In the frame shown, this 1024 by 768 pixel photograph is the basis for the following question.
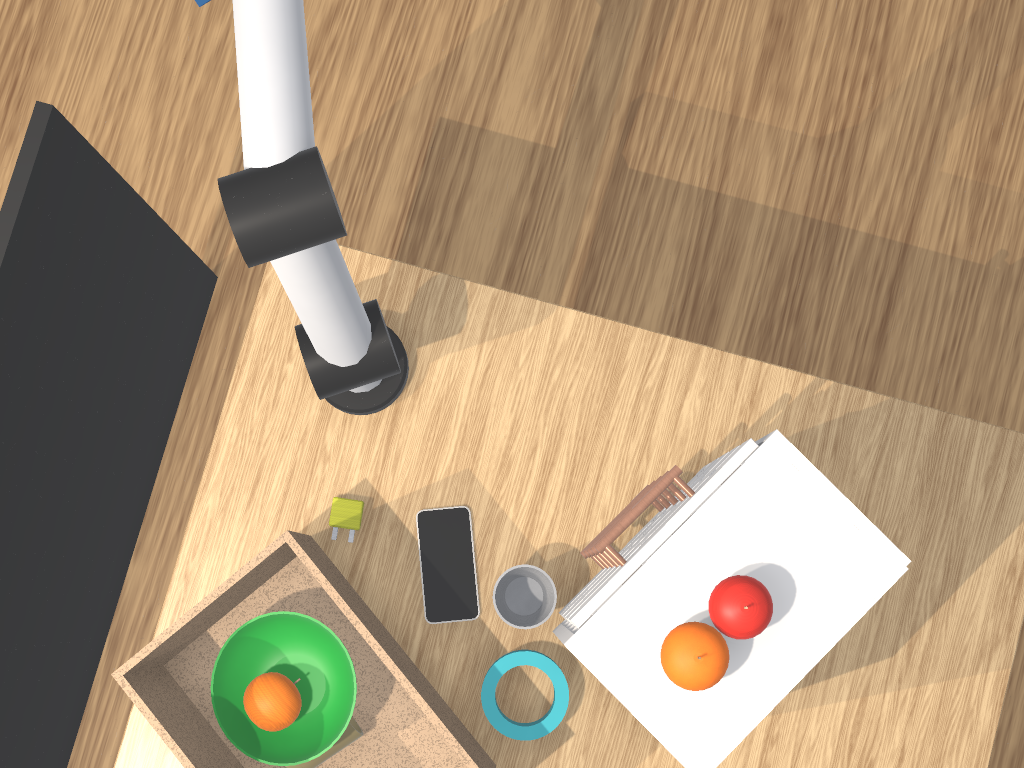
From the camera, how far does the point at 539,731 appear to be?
78.32 inches

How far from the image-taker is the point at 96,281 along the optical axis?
214.5cm

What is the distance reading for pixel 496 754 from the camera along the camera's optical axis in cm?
203.3

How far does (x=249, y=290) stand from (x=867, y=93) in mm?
1170

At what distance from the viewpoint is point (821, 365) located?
9.219ft

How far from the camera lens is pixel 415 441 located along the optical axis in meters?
2.08

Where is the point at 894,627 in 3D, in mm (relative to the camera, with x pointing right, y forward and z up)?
(495, 2053, -315)

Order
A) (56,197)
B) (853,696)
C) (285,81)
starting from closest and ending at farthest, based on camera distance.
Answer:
1. (285,81)
2. (56,197)
3. (853,696)

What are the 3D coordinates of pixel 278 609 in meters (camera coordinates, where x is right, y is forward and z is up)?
(-0.302, 2.052, -0.292)

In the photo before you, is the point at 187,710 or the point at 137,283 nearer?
the point at 187,710

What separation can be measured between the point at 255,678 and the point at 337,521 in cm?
22.9

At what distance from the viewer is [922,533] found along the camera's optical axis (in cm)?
206.8

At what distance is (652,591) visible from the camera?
1620 mm

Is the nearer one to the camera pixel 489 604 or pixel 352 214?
pixel 489 604

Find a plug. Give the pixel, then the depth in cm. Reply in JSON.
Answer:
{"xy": [346, 516], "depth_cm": 205.4}

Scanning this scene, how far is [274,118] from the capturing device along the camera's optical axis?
5.189ft

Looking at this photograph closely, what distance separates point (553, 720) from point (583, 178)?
1.17 meters

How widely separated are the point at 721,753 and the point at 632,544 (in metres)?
0.36
